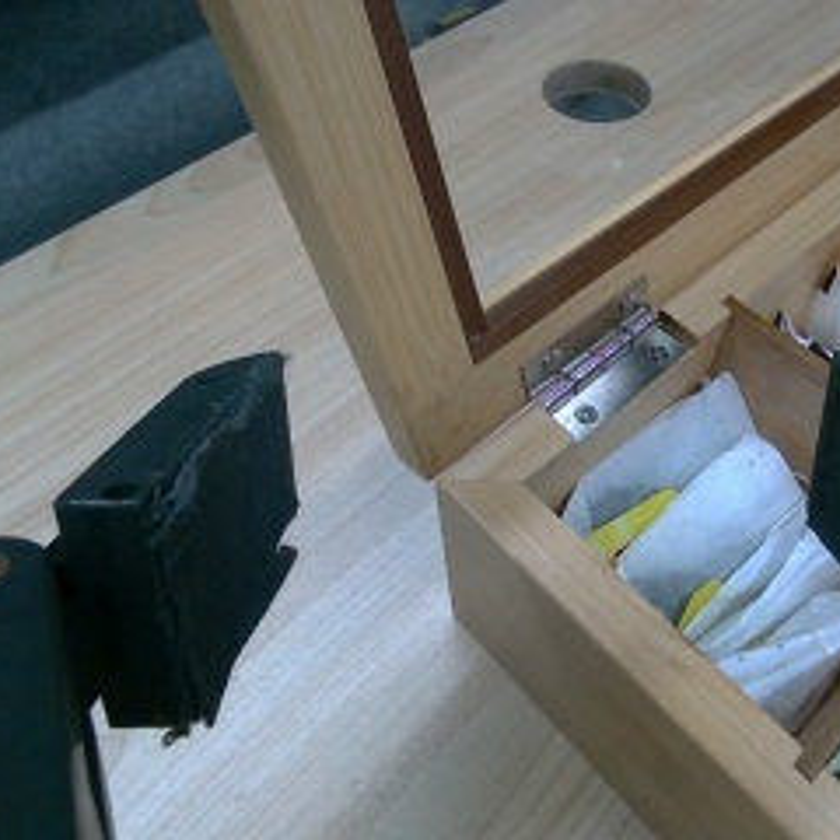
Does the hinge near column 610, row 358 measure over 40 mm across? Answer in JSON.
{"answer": false}
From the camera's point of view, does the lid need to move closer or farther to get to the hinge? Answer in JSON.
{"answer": "closer"}
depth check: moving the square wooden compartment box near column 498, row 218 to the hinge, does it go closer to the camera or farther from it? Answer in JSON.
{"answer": "closer"}
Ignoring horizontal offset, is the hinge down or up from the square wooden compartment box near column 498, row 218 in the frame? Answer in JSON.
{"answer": "down"}
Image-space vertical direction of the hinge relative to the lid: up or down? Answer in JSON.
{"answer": "down"}
